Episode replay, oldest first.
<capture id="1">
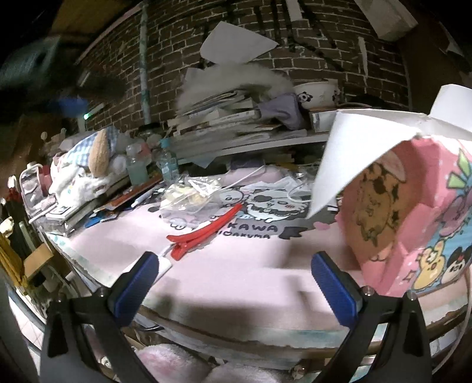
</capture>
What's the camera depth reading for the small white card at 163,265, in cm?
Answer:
Approx. 16.3 centimetres.
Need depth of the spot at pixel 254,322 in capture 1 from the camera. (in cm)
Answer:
Approx. 11.2 centimetres.
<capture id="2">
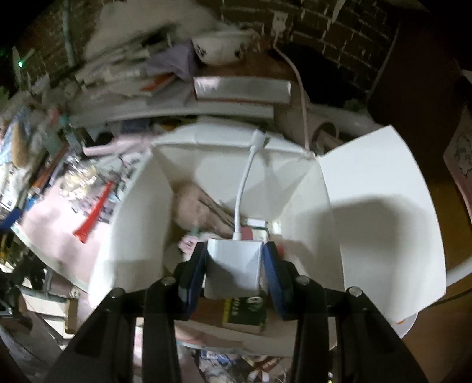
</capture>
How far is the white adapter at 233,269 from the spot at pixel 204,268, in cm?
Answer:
Approx. 2.0 centimetres.
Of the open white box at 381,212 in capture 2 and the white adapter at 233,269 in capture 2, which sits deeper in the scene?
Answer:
The white adapter.
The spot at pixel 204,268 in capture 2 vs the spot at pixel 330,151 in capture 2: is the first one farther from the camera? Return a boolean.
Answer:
False
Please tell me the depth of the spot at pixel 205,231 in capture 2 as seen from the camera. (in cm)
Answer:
Approx. 18.6 centimetres.
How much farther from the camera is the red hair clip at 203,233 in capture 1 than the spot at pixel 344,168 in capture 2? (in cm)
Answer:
9.2 centimetres.
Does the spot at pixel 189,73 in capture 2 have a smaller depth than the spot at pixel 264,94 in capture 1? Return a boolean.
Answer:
True
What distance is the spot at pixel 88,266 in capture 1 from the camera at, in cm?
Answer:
Approx. 17.0 centimetres.
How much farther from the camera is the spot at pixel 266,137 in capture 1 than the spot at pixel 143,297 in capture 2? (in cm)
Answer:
26.7 centimetres.
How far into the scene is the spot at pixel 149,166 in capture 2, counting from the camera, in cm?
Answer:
Approx. 14.6 centimetres.
